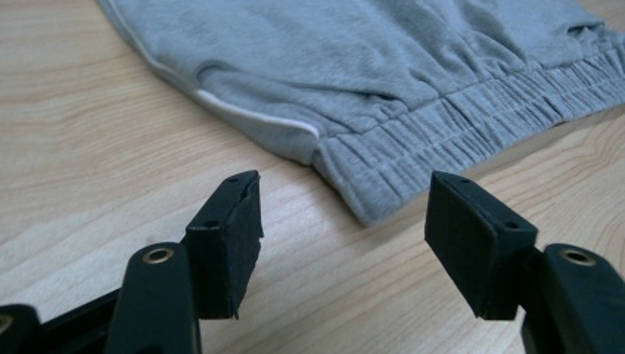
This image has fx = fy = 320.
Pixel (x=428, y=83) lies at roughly 18.0 cm from the camera.
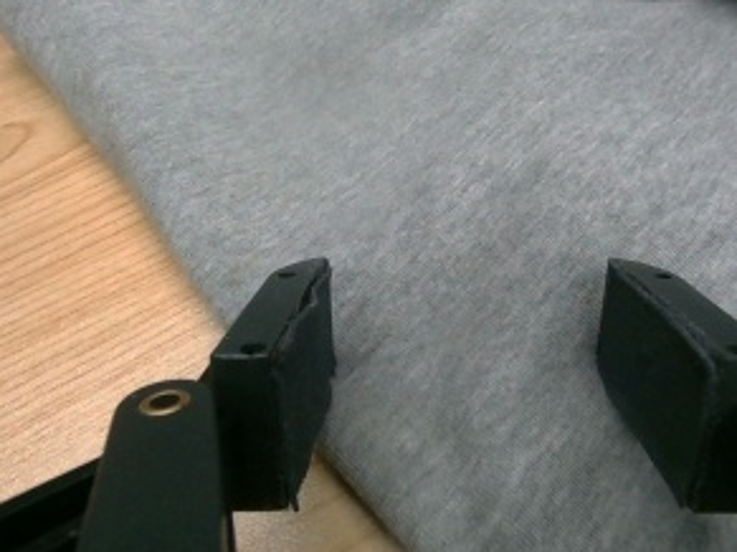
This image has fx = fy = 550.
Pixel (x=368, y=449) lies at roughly 8.7 cm from the camera.
